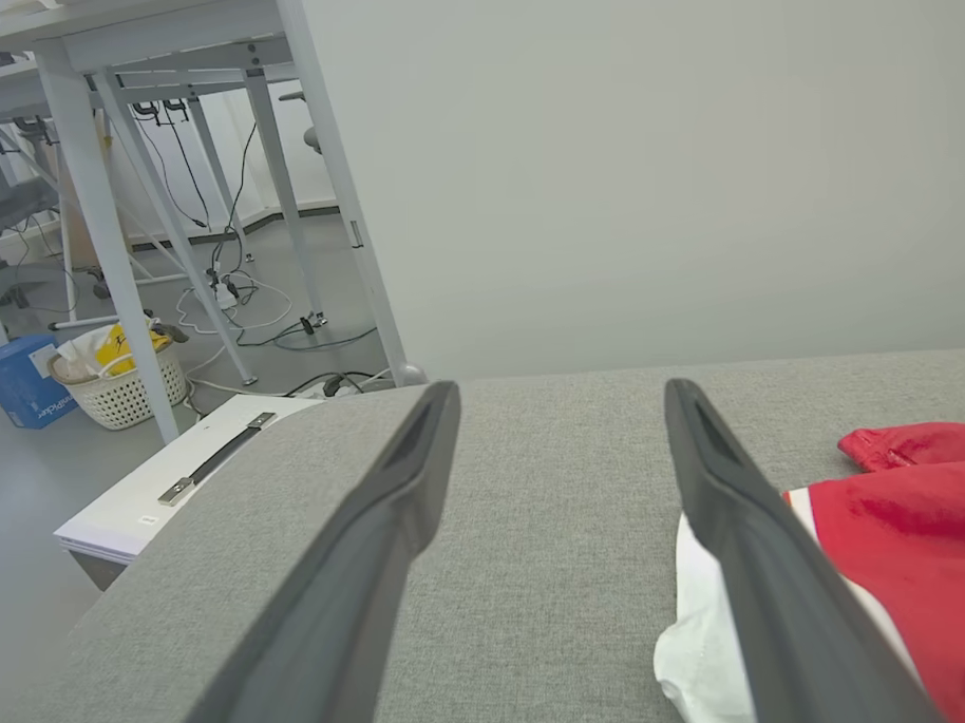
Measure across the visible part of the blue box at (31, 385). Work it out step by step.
Actual size ≈ 21.2 cm
Edge pixels: (9, 342), (50, 421)
Size in pixels = √((50 - 9)² + (421 - 342)²) = 89 px
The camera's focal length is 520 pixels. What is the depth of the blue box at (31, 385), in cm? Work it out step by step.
Distance from the camera = focal length · actual size / size in pixels = 520 · 21.2 / 89 = 123.9 cm
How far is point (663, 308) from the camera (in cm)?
64.7
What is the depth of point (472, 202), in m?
0.610
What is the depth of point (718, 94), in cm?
51.7
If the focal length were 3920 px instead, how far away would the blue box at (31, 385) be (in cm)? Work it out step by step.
Distance from the camera = focal length · actual size / size in pixels = 3920 · 21.2 / 89 = 933.8 cm
